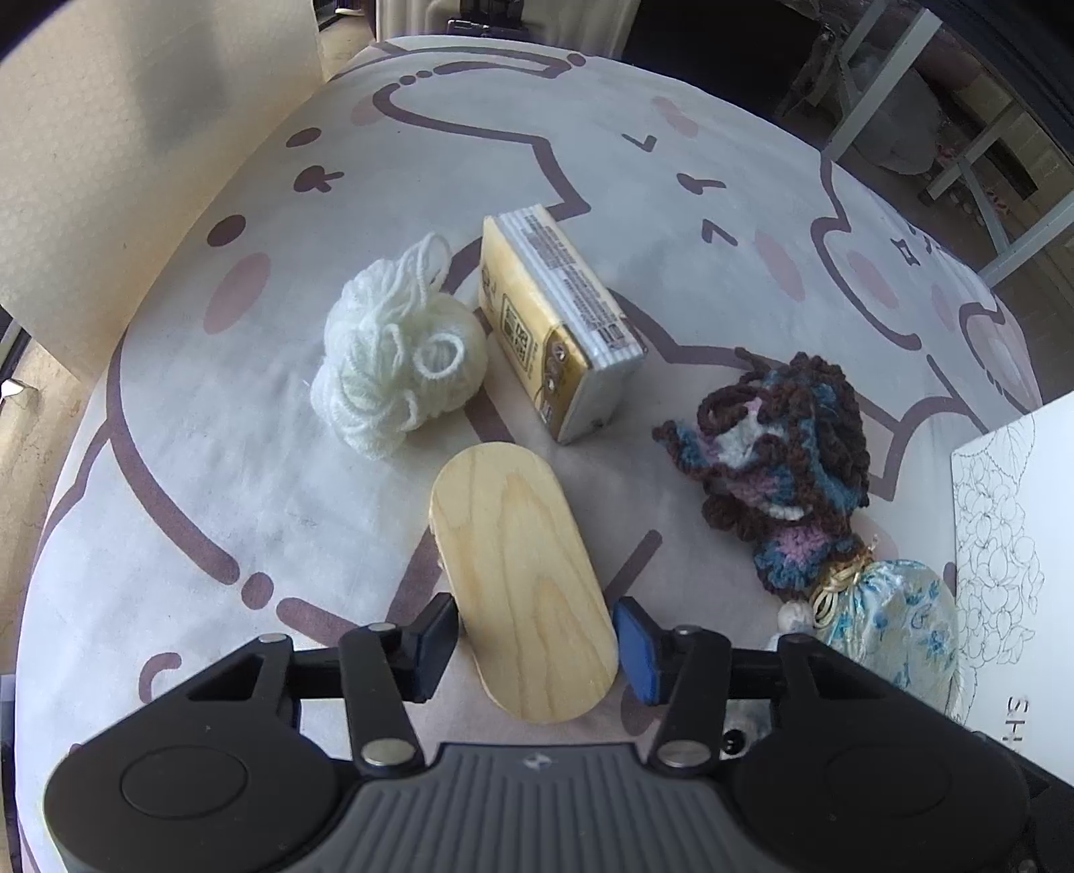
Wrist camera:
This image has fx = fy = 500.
**Question:** If I'm looking through this camera, how far away is the cartoon-print cloth?
**Answer:** About 17.4 centimeters

**Question:** Any idea how wide the pale oblong wooden block is?
**Answer:** About 4.1 centimeters

**Question:** Depth to the pale oblong wooden block, please.
**Answer:** About 14.2 centimeters

**Question:** Okay, and how long is the pale oblong wooden block?
**Answer:** About 8.8 centimeters

